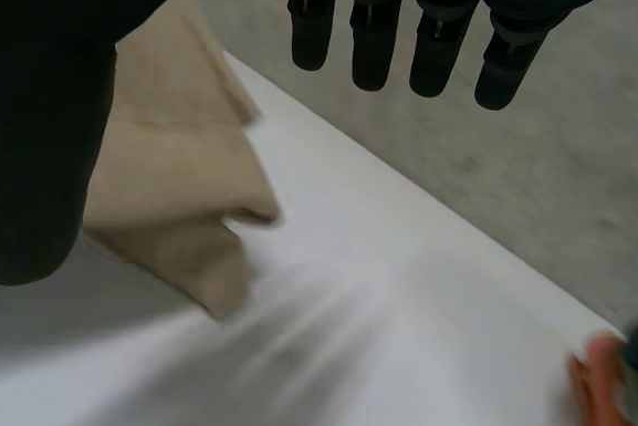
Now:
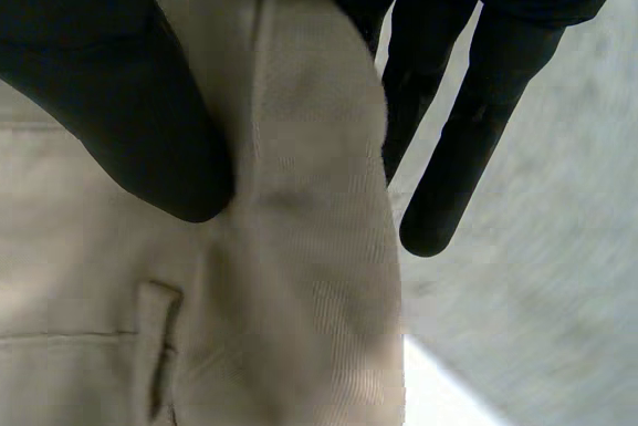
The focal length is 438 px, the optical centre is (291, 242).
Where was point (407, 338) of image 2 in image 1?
[456, 215]
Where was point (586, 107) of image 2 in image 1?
out of view
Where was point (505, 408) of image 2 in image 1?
[554, 270]
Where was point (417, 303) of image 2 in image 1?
[464, 181]
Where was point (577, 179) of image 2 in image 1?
[626, 30]
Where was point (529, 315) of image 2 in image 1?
[575, 178]
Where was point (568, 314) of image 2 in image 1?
[616, 171]
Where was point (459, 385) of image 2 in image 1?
[508, 253]
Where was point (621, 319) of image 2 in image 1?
out of view
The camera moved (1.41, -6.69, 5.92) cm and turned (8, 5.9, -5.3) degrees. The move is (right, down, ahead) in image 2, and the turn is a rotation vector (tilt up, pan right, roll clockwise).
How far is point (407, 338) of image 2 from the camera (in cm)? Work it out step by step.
Match in image 1: (456, 215)
Lens distortion: small
Corrected for the turn = (456, 215) rotated by (-8, -5.9, 5.3) degrees = (406, 289)
Disparity in y = 289 - 338 = -49 px
Pixels from centre = 289 - 242 = 47 px
Depth = (focal length * move down - pixels from centre * move ahead) / disparity = (438 * (-6.69) - 47 * 5.92) / (-49) = (-2930.22 - 278.24) / (-49) = -3208.46 / (-49) = 65.5 cm
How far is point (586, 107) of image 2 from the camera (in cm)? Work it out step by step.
Match in image 1: out of view, so can't triangulate
Estimated depth ~ 53.2 cm
